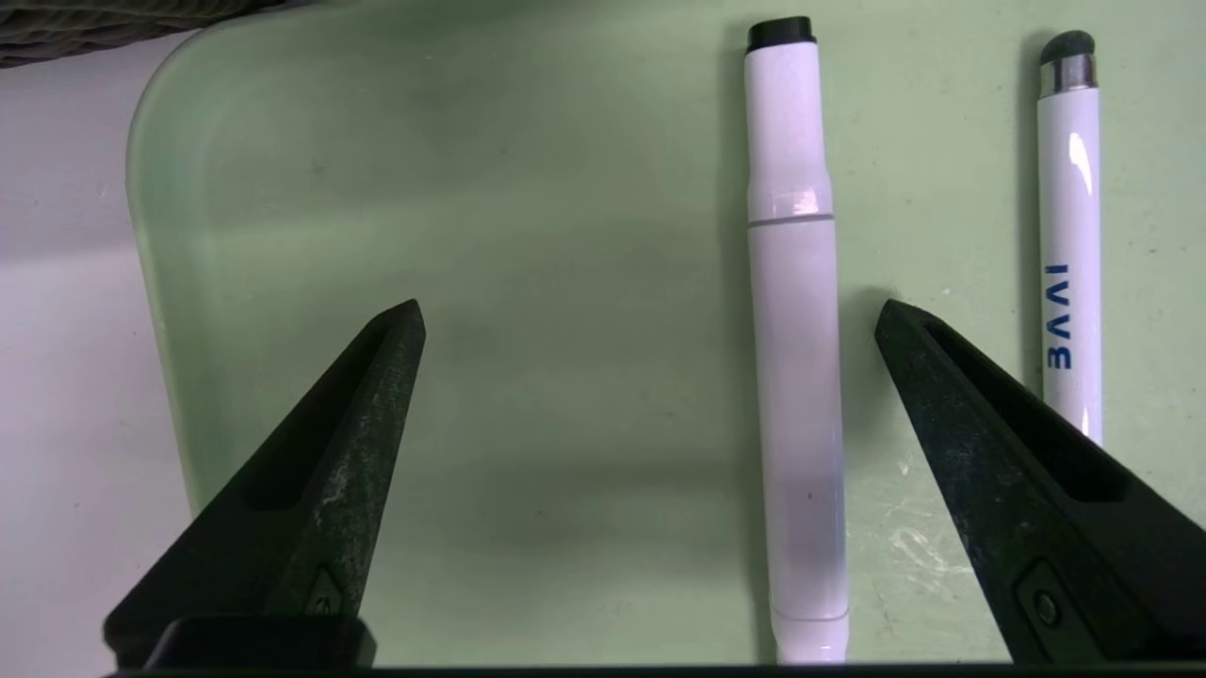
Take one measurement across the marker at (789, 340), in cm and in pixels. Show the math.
Actual span ≈ 1.5 cm
Edge pixels: (755, 342), (838, 338)
Span in pixels = √((838 − 755)² + (342 − 338)²) = 83 px
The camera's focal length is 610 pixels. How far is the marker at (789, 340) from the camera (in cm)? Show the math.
Depth = focal length × actual span ÷ span in pixels = 610 × 1.5 ÷ 83 = 11.0 cm
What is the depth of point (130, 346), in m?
0.149
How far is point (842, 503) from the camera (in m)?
0.120
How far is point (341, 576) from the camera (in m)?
0.080
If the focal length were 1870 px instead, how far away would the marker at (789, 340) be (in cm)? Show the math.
Depth = focal length × actual span ÷ span in pixels = 1870 × 1.5 ÷ 83 = 33.8 cm
